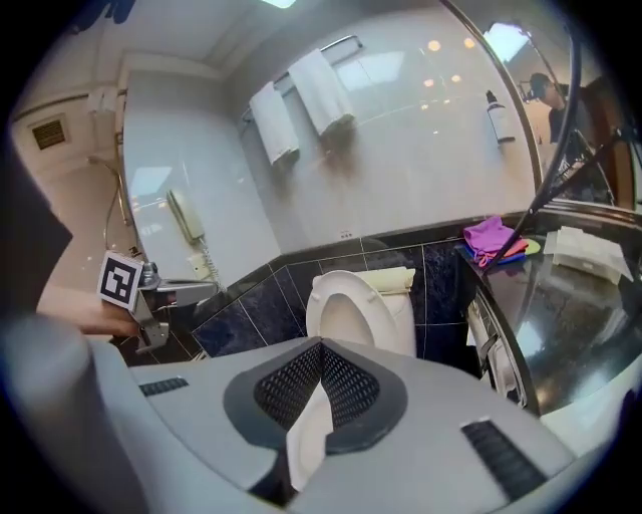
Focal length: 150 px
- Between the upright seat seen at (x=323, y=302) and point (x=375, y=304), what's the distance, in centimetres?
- 19.0 cm
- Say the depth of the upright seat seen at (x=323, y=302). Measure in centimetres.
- 54.5 cm
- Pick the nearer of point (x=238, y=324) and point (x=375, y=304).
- point (x=375, y=304)
